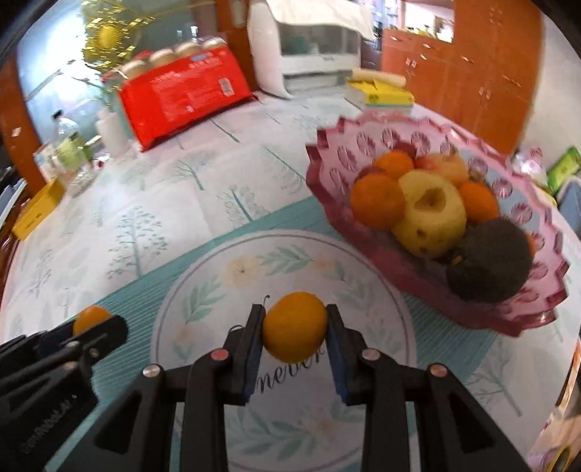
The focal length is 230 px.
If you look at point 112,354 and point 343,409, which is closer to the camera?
point 343,409

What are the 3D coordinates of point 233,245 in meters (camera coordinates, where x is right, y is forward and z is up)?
(-0.052, 0.207, -0.009)

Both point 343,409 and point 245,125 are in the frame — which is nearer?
point 343,409

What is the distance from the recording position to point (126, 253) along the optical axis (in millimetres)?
211

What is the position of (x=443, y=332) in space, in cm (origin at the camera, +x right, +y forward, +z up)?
(11.9, 13.8, -7.3)

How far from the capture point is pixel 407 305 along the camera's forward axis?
158mm

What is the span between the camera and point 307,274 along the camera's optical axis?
0.183m

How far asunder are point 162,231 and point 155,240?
0.046 feet

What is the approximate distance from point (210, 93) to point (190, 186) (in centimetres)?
27.8

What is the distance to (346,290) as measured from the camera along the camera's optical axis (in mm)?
171

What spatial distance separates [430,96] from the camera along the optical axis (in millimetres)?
1379

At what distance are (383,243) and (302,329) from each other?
106 millimetres

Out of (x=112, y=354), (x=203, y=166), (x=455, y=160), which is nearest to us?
(x=112, y=354)

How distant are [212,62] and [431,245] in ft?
1.744

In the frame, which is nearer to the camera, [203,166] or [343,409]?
[343,409]

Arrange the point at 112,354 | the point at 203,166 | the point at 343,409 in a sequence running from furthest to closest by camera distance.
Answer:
the point at 203,166 → the point at 112,354 → the point at 343,409

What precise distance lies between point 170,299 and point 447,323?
0.763 feet

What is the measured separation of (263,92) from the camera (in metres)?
0.557

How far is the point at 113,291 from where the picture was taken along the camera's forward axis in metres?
0.179

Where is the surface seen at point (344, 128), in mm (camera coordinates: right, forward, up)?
(56, 217, 113)

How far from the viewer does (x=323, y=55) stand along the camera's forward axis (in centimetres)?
41.1

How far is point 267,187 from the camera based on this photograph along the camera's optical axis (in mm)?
260

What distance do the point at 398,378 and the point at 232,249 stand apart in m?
0.174
